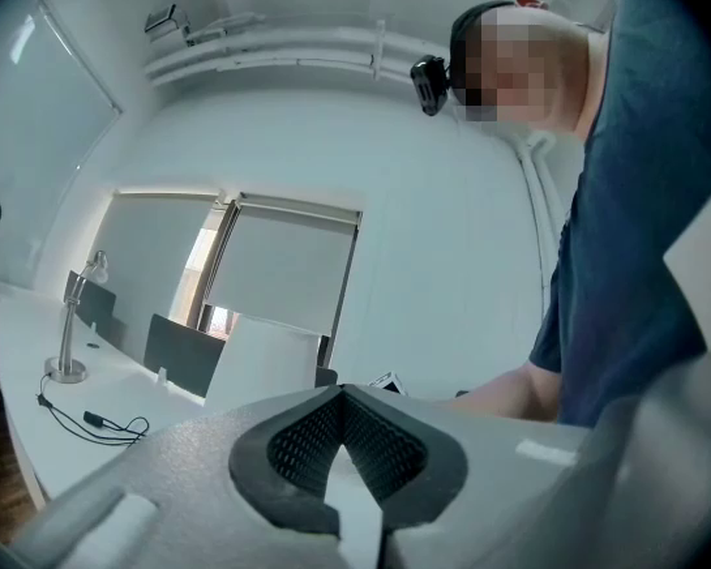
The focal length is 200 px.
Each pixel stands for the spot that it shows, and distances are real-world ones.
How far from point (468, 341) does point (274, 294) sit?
3.104 ft

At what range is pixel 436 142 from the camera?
3.558 feet

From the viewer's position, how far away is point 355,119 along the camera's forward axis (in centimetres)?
106.8

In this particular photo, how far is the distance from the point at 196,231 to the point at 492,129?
226.9cm

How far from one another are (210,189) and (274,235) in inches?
21.72

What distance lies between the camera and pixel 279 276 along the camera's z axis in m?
0.961

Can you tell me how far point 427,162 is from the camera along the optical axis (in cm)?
102.3

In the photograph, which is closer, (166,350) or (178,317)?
(166,350)

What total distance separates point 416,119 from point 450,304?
4.244 feet

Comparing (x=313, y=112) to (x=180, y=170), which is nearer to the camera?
(x=180, y=170)

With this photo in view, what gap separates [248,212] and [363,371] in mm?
1062

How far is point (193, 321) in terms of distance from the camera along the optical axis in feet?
2.873

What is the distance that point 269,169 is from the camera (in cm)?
91.1

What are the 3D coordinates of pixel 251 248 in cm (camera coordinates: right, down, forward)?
(-56.6, -19.9, 98.4)

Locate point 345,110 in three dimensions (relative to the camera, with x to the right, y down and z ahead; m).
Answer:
(-0.059, -1.189, 1.090)

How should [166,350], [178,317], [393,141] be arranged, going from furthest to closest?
[393,141] > [178,317] > [166,350]

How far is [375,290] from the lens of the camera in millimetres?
810

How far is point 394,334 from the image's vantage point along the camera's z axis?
2.541ft

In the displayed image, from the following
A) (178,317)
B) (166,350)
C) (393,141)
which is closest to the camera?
(166,350)

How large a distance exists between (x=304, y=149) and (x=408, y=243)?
779 millimetres

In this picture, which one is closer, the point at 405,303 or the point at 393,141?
the point at 405,303

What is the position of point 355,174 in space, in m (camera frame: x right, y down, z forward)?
(0.004, -0.572, 0.946)

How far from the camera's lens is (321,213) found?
3.382ft
